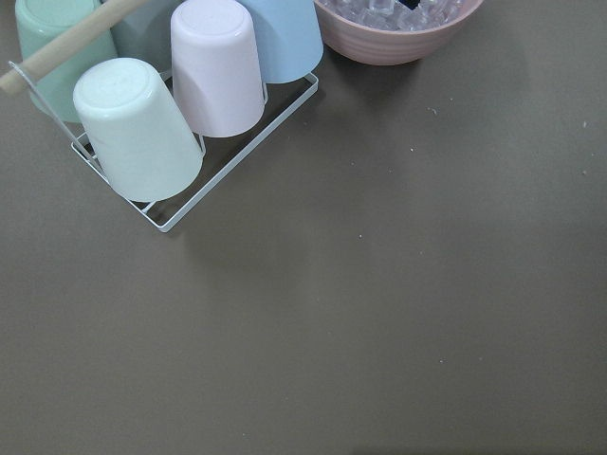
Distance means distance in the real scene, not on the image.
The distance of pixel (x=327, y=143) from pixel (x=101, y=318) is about 25.1 centimetres.
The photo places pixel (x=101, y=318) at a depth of 36.6 centimetres.
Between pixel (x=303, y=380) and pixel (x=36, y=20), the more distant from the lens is pixel (x=303, y=380).
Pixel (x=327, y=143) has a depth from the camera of 41.6 centimetres.
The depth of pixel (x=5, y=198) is 39.6 centimetres.
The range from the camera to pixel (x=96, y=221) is 39.1 centimetres.
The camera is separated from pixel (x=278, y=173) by 40.7 centimetres.
